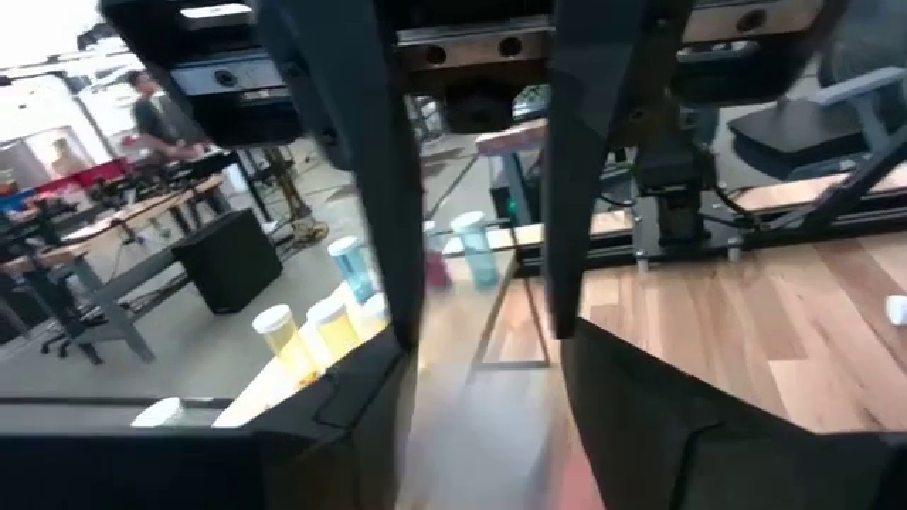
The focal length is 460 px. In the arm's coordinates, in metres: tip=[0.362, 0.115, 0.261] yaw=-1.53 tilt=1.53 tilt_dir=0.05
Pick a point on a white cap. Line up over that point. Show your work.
White cap: pixel (272, 319)
Where the gripper would land: below the picture
Offset right in the picture: about -0.171 m
Offset up in the picture: about 0.195 m
Picture right, in the arm's axes = (cos(yaw), sin(yaw)) = (cos(-1.53), sin(-1.53)) = (0.041, -0.999)
Picture up, in the arm's axes = (-sin(yaw), cos(yaw)) = (0.999, 0.041)
Move = offset right * picture right + offset up * picture up = -0.171 * (0.041, -0.999) + 0.195 * (0.999, 0.041) = (0.188, 0.179) m
Goal = tip + move = (0.362, 0.115) + (0.188, 0.179) = (0.550, 0.294) m
Length of the move = sqrt(0.188^2 + 0.179^2) = 0.260 m
Lined up already (within 0.02 m)? 0.260 >= 0.02, so no
